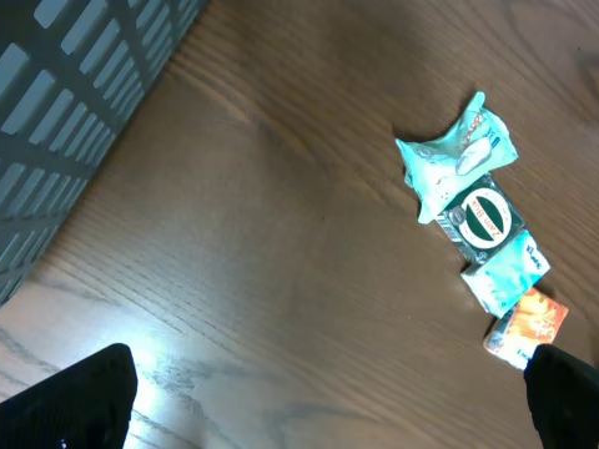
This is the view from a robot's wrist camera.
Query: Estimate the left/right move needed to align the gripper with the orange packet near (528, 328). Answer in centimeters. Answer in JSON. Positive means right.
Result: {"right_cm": 19.1}
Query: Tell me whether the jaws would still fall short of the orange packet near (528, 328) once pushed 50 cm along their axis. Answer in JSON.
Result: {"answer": false}
